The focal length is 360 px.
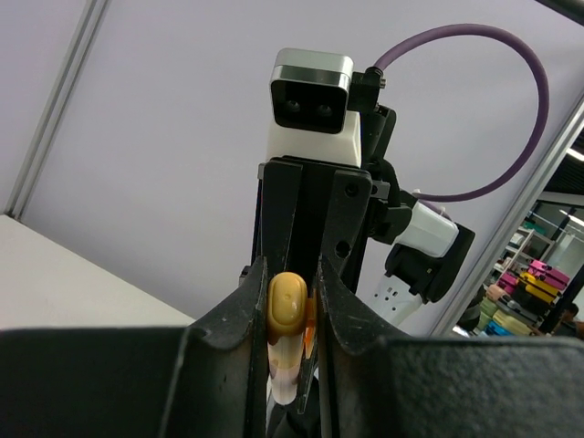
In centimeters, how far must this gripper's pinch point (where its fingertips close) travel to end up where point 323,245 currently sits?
4.6

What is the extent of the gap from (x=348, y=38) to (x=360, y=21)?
43 mm

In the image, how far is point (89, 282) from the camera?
72.5 centimetres

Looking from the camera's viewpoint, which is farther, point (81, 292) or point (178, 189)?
point (178, 189)

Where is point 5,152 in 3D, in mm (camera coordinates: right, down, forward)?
(-629, -146, 764)

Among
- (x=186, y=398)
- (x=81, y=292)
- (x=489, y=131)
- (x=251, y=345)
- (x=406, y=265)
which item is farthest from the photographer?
(x=489, y=131)

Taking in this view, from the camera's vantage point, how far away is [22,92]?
728mm

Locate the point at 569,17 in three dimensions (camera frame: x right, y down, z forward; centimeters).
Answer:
(54.5, -40.5, 70.9)

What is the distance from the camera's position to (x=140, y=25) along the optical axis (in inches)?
30.77

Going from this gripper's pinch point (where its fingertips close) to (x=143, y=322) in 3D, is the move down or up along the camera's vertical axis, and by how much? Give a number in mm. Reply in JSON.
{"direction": "down", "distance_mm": 181}

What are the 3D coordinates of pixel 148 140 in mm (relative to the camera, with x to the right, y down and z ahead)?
(-342, -183, 817)

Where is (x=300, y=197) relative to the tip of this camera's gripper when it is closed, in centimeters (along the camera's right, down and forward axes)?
(0.4, -3.2, 5.7)

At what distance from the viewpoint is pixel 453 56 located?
731 mm

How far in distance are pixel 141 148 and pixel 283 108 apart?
2.373 feet

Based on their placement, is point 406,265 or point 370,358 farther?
point 406,265

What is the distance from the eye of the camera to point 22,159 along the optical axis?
0.811 m

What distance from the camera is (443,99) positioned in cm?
74.4

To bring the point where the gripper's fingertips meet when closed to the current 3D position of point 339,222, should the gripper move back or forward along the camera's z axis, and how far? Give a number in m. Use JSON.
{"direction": "forward", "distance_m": 0.044}

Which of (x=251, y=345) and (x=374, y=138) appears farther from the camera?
(x=374, y=138)

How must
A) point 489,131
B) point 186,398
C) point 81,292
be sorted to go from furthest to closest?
1. point 489,131
2. point 81,292
3. point 186,398

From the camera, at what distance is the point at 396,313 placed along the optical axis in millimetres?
526

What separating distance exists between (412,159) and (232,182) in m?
0.402

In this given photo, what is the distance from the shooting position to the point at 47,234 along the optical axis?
0.869 m

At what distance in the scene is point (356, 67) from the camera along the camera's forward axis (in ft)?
2.485

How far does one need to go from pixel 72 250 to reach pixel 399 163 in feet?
2.629

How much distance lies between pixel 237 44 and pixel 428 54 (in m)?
0.404

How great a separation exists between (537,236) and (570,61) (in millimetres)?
5156
